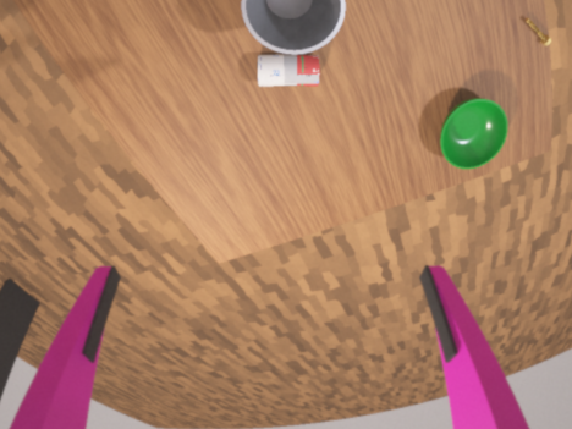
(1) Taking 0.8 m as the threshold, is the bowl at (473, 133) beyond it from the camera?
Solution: no
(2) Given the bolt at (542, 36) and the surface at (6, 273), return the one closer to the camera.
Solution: bolt at (542, 36)
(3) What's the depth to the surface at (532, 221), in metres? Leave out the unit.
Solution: 1.519
